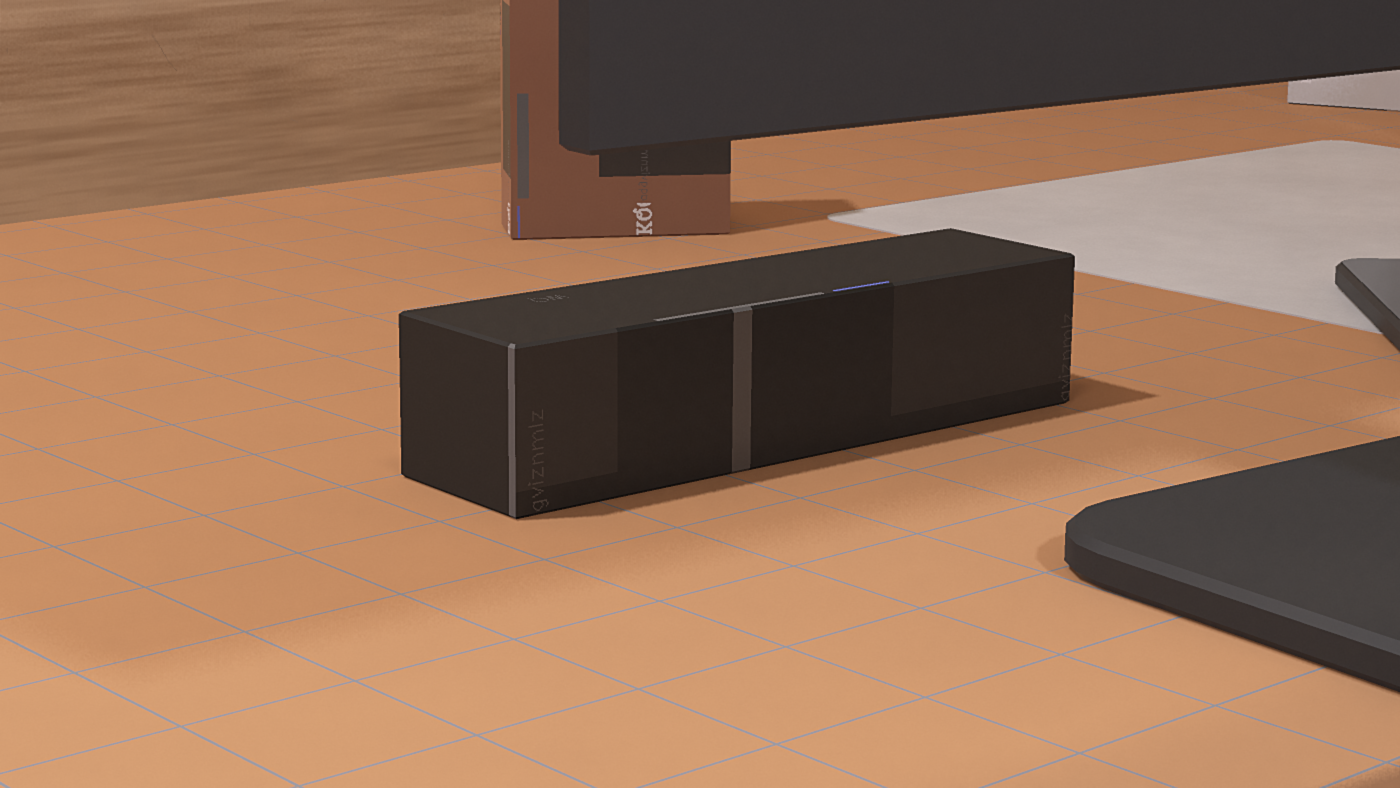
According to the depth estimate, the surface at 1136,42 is forty-eight centimetres from the camera.
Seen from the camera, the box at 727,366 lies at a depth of sixty-eight centimetres.
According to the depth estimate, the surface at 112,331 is eighty-three centimetres from the camera.
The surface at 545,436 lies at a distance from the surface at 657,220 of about thirty-four centimetres.
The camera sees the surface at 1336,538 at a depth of sixty centimetres.
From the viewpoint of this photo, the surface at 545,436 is sixty-five centimetres away.
